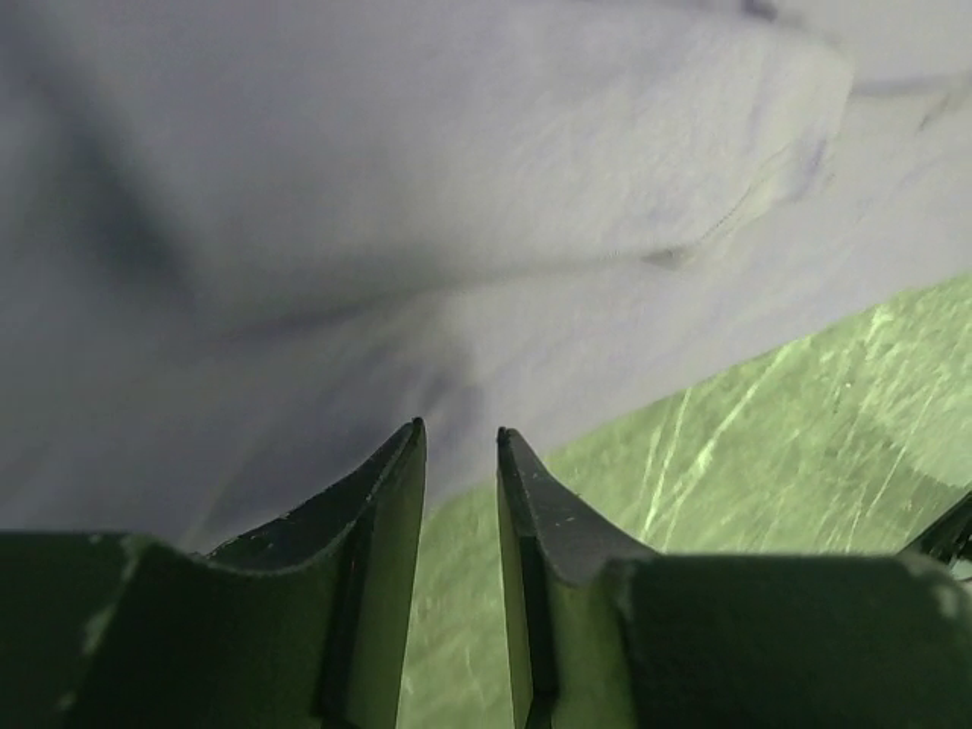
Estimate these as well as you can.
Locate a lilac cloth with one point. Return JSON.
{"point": [456, 196]}
